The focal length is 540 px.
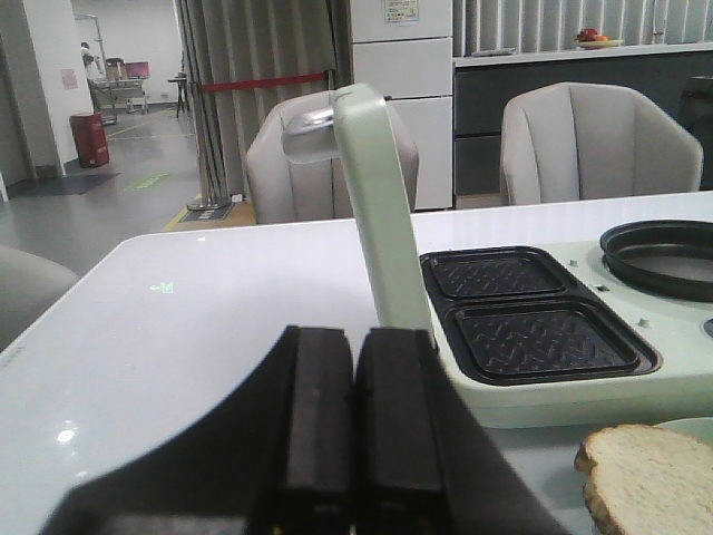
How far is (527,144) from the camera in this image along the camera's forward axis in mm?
1362

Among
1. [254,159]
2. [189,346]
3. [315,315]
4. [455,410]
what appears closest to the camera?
[455,410]

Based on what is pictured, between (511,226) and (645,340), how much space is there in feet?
1.545

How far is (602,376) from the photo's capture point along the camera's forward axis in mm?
364

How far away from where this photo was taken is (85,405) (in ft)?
1.560

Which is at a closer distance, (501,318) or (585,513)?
(585,513)

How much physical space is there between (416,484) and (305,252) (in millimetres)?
749

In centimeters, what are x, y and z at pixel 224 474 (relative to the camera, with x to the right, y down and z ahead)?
(-1.6, 2.8, 6.7)

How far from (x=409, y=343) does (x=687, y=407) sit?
0.349 m

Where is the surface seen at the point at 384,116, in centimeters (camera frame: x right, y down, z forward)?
(1.6, -7.2, 31.0)

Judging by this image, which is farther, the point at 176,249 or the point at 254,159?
the point at 254,159

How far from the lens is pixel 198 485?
0.065 m

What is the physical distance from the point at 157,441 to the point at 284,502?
397 mm

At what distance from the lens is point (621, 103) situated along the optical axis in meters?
1.392

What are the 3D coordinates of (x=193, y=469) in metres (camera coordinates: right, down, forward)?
(-0.020, 0.028, 0.068)

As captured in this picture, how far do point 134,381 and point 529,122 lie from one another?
1161 mm

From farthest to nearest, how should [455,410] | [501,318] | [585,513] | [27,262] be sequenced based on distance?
[27,262] > [501,318] > [585,513] > [455,410]

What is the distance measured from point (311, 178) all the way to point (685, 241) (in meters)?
1.199

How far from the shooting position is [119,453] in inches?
16.31

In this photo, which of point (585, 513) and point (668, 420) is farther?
point (668, 420)

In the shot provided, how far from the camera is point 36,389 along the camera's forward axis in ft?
1.650

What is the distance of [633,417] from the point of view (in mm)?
372

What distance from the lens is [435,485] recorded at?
0.071 meters
